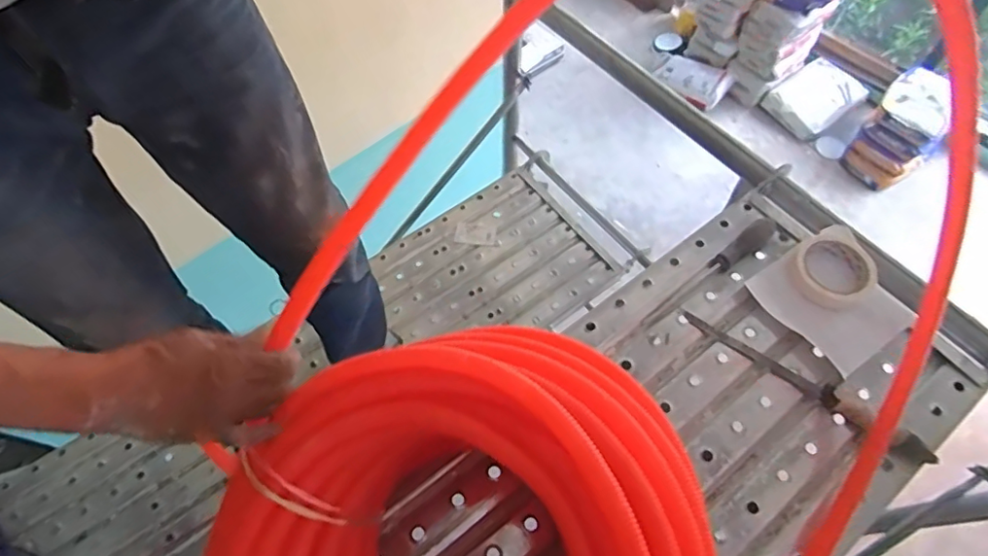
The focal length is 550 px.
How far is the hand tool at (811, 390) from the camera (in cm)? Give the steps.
Edge pixels: (683, 311), (935, 463)
Real size across the view: about 35.5 cm
Size in pixels = sqrt((935 - 683)^2 + (463 - 311)^2) = 294 px
Distance from the camera = focal length * real size / size in pixels = 550 * 35.5 / 294 = 66.4 cm
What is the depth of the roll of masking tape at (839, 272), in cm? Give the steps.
Edge pixels: (804, 239), (857, 303)
Real size across the view: about 11.0 cm
Size in pixels = sqrt((857 - 804)^2 + (303 - 239)^2) = 83 px
Distance from the camera = focal length * real size / size in pixels = 550 * 11.0 / 83 = 72.9 cm
